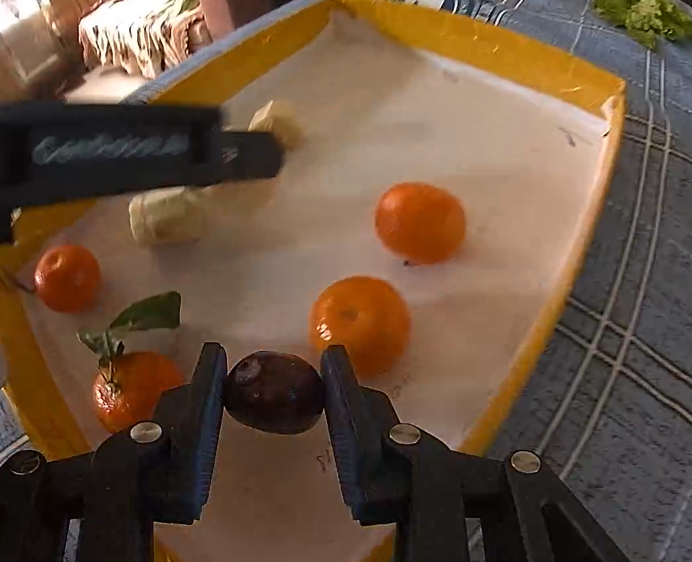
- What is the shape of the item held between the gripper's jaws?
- Oval, slightly elongated
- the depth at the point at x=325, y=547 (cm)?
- Its depth is about 11.8 cm.
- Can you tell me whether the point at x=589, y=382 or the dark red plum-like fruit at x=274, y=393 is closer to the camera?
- It's the dark red plum-like fruit at x=274, y=393.
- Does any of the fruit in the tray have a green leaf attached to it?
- Yes, one of the fruits has a green leaf attached.
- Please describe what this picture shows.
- A black gripper holds a dark, rounded item above a white tray with yellow edges that contains several orange fruits and some pale pieces, all on a blue patterned cloth.
